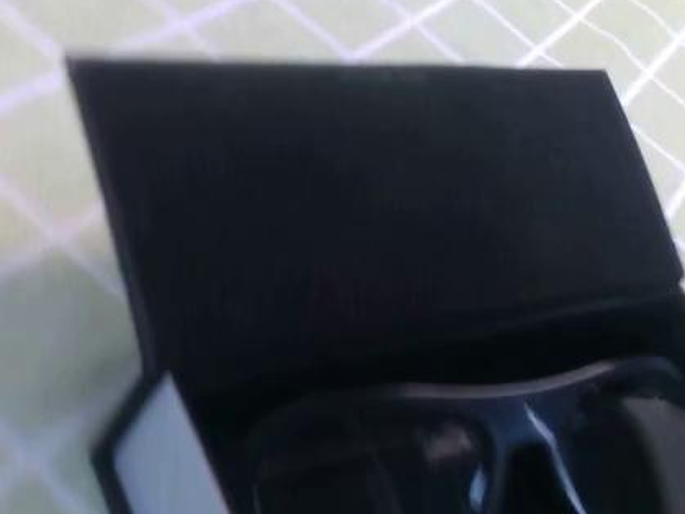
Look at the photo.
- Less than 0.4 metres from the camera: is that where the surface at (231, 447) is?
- yes
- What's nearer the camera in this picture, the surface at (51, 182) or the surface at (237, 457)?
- the surface at (237, 457)
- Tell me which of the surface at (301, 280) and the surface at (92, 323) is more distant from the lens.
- the surface at (92, 323)
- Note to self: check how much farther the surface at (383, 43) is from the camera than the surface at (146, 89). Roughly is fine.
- 0.16 metres
